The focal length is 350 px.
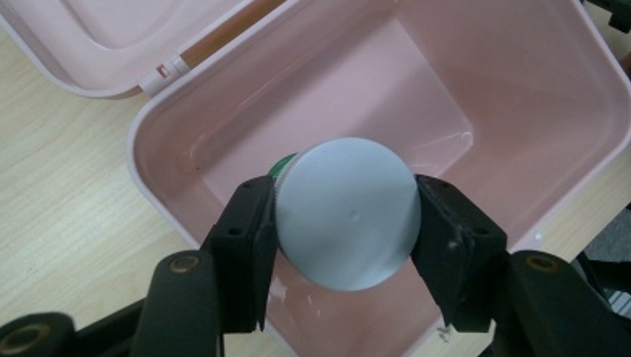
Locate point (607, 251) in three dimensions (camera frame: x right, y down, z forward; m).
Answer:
(1.002, 0.250, 1.207)

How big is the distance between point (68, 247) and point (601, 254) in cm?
151.1

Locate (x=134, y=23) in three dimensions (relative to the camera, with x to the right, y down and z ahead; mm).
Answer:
(-86, -73, 164)

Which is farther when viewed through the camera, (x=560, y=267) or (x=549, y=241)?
(x=549, y=241)

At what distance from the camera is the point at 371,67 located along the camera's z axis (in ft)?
0.937

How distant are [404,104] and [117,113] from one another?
0.729 ft

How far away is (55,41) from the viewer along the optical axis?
0.486ft

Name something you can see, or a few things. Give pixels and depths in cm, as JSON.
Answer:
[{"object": "grey-capped round jar", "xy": [347, 214], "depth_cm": 9.2}]

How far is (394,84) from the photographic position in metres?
0.290

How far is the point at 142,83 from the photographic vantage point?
0.432 ft

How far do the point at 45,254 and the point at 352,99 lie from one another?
25.3 cm

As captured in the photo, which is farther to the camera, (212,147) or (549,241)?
(549,241)

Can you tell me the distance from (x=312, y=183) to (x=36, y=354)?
0.204ft

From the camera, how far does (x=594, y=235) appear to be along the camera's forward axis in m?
0.342

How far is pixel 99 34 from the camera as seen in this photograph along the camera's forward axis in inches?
6.26

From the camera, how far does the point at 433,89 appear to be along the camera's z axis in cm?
29.8

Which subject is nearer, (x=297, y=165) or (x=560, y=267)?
(x=560, y=267)

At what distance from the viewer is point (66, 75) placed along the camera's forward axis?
14.5 centimetres
